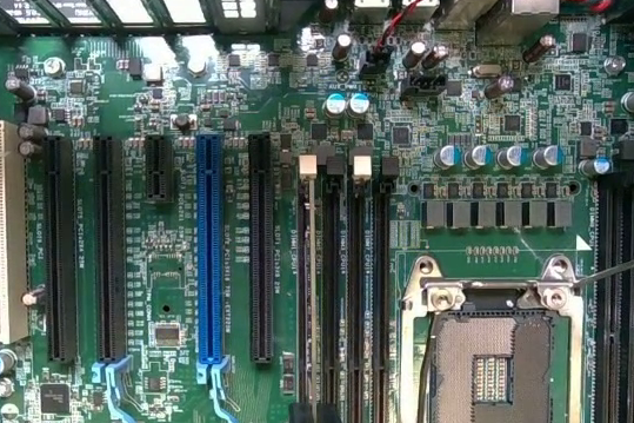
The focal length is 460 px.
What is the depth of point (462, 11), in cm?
17.2
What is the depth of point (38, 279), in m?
0.191
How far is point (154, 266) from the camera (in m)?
0.191
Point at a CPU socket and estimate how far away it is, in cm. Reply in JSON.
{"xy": [491, 375], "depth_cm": 19.1}
